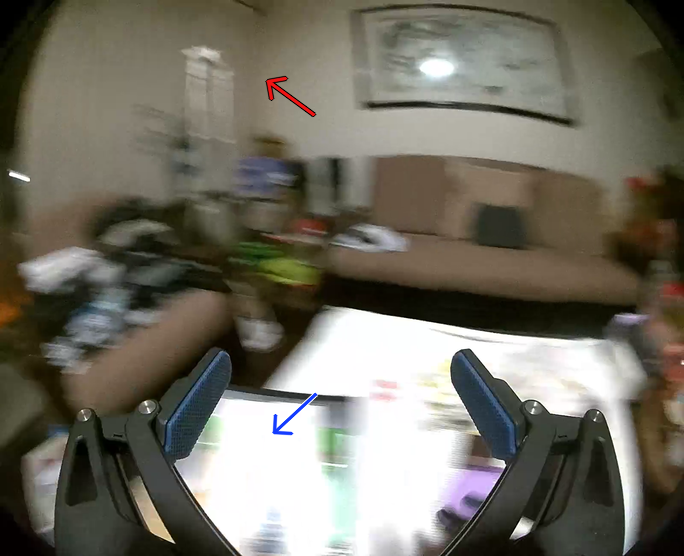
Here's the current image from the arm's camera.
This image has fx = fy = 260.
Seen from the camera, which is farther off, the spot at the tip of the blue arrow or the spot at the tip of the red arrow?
The spot at the tip of the red arrow is the more distant one.
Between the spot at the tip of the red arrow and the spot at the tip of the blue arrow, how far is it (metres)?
Just about 2.48 metres.
